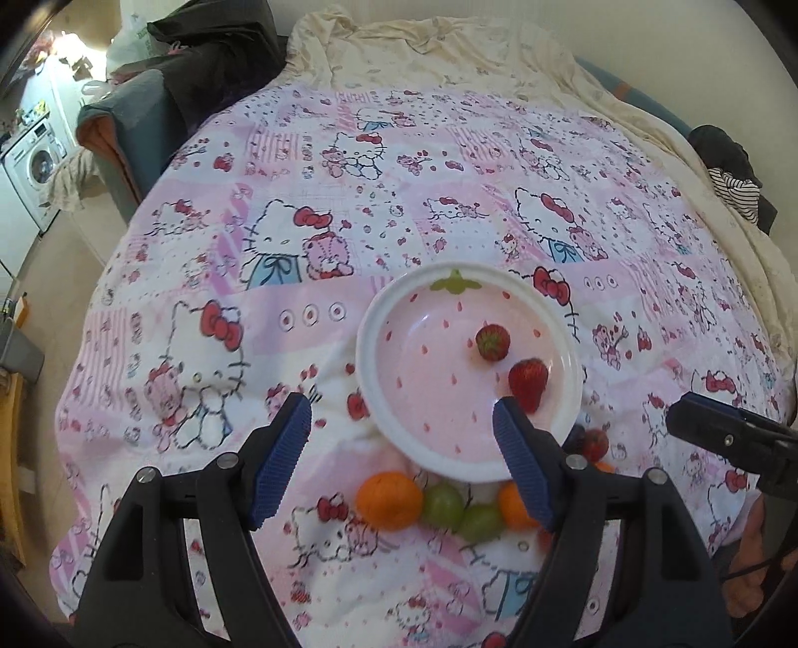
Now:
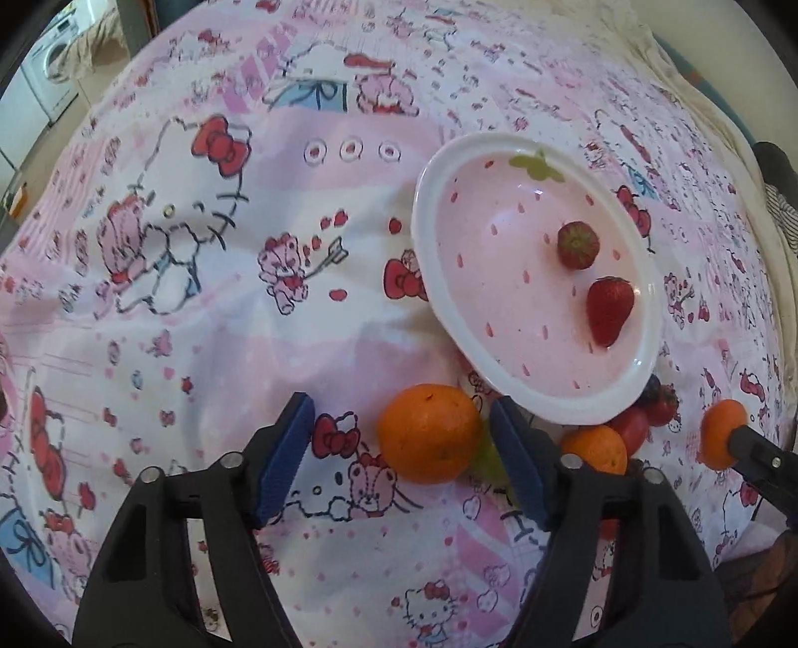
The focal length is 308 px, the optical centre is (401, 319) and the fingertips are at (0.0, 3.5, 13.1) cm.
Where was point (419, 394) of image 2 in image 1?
[374, 479]
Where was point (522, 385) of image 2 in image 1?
[455, 462]
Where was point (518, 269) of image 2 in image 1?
[447, 374]
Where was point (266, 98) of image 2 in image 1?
[243, 278]
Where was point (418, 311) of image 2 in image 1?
[373, 425]
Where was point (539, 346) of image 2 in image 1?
[470, 428]
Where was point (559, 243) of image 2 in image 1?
[478, 346]
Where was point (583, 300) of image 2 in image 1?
[506, 383]
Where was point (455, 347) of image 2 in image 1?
[397, 448]
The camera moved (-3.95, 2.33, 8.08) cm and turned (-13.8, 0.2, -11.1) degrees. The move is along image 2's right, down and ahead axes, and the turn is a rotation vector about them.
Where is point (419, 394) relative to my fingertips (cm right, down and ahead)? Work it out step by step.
Match in image 1: (374, 479)
Lens distortion: too large to triangulate
Depth ≈ 11.5 cm
Right of the camera = (x − centre x) × depth ÷ focal length = (419 − 401) × 11.5 ÷ 308 = 0.7 cm
Down from the camera = (y − centre y) × depth ÷ focal length = (394 − 319) × 11.5 ÷ 308 = 2.8 cm
From the fingertips = (right, down, depth) − fingertips = (0.7, 2.8, 11.5) − (0.0, 3.5, 13.1) = (0.7, -0.7, -1.6) cm
Between the fingers? maybe
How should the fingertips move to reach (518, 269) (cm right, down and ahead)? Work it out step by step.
Match in image 1: (447, 374)
Lens distortion: too large to triangulate
Depth ≈ 18.1 cm
Right of the camera ≈ 7.4 cm
Down from the camera ≈ -3.2 cm
From the fingertips = (right, down, depth) − fingertips = (7.4, -3.2, 18.1) − (0.0, 3.5, 13.1) = (7.4, -6.7, 5.0) cm
Between the fingers? no
